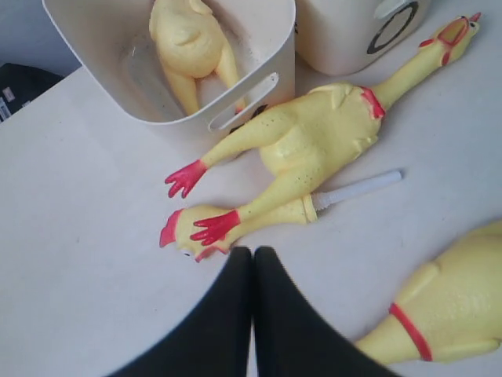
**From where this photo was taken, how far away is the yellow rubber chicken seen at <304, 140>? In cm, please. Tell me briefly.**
Looks like 36.7 centimetres.

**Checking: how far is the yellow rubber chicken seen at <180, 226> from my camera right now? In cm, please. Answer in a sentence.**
The camera is 40.3 centimetres from the yellow rubber chicken seen at <180, 226>.

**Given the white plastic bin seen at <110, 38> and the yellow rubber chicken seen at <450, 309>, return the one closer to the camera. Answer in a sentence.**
The nearer one is the yellow rubber chicken.

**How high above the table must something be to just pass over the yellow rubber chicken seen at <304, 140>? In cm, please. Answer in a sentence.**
It reaches 9.8 centimetres.

